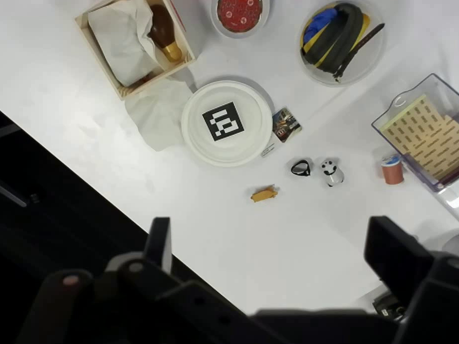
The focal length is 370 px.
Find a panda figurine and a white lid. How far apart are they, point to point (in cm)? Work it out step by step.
Panda figurine: pixel (331, 173), depth ≈ 64.7 cm
White lid: pixel (251, 136), depth ≈ 63.4 cm
Gap in the image plane ≈ 15.7 cm
Depth gap = 64.7 - 63.4 = 1.3 cm
Straight-line distance = √(gap in the image plane² + depth gap²) = √(15.7² + 1.3²) = 15.8 cm
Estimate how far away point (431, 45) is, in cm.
54.3
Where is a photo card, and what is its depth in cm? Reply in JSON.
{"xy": [286, 124], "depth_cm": 62.2}
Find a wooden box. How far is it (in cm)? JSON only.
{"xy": [98, 55], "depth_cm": 53.7}
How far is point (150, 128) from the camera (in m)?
0.638
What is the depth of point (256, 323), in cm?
8.2
